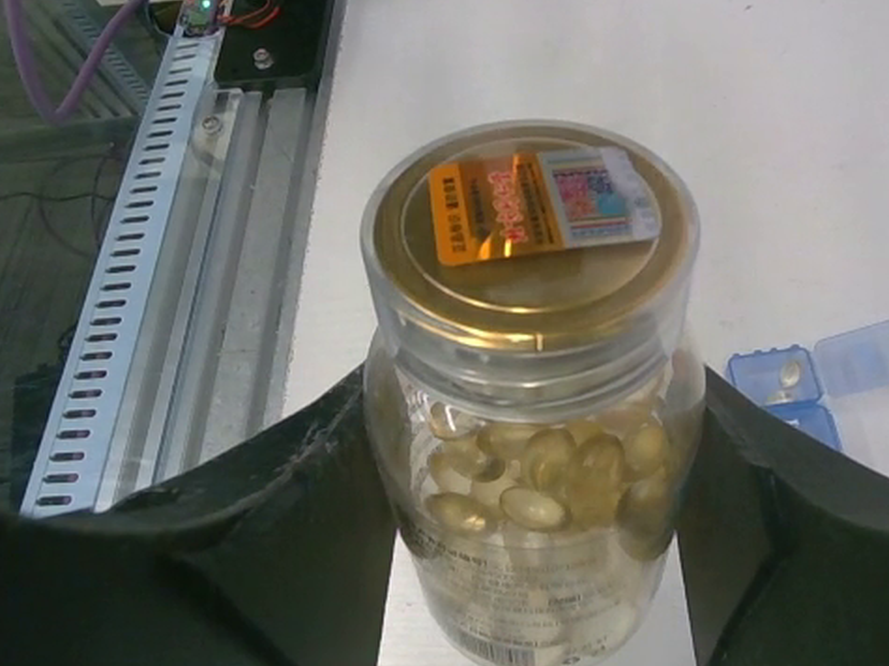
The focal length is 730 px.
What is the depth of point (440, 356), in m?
0.08
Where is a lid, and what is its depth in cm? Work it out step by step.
Position in the image: (549, 330)
Edges: (375, 296), (697, 238)
Apparent size = sqrt((697 - 375)**2 + (296 - 238)**2) = 327 px
True size ~ 3.6 cm
Distance = focal length * true size / apparent size = 730 * 3.6 / 327 = 8.0 cm
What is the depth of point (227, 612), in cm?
6.5
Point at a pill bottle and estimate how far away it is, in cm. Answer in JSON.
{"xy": [536, 375], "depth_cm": 7.9}
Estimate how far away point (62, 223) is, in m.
0.95
